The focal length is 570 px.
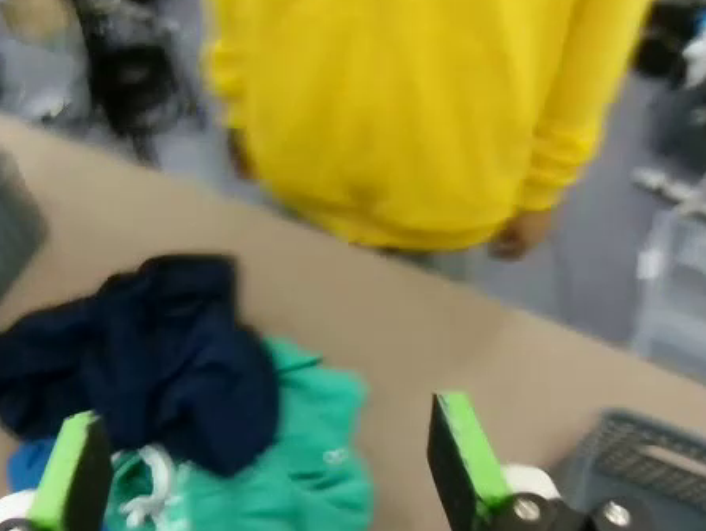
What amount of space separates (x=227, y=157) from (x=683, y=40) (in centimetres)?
197.6

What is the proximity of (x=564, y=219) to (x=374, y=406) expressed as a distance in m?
1.434

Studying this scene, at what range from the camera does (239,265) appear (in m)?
0.599

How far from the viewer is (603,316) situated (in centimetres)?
159.0

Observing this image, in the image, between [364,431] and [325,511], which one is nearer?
[325,511]

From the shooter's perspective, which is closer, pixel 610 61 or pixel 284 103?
pixel 610 61

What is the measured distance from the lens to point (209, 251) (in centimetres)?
60.5

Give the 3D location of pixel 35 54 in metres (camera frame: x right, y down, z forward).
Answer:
(-1.245, -0.851, 1.946)

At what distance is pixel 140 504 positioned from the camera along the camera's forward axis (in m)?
0.401

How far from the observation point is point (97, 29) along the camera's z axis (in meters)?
1.472

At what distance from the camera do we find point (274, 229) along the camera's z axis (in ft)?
2.043

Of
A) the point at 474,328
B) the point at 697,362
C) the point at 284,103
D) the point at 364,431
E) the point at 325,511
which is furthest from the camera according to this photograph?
the point at 697,362

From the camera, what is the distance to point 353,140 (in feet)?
2.062

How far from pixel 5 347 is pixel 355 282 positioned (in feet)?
1.153

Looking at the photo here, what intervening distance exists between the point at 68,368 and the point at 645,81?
245.5 centimetres

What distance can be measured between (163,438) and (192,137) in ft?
5.306

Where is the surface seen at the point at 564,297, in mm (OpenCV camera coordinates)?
(623, 91, 1620)

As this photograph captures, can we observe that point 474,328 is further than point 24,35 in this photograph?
No

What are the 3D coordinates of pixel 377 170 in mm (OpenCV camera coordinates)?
(29, -107, 649)

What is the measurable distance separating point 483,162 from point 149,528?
48.2cm

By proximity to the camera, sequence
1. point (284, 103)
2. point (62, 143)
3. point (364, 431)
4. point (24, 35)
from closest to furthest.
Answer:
point (364, 431)
point (284, 103)
point (62, 143)
point (24, 35)

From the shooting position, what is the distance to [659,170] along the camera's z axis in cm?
189.8

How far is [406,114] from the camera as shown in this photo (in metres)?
0.579
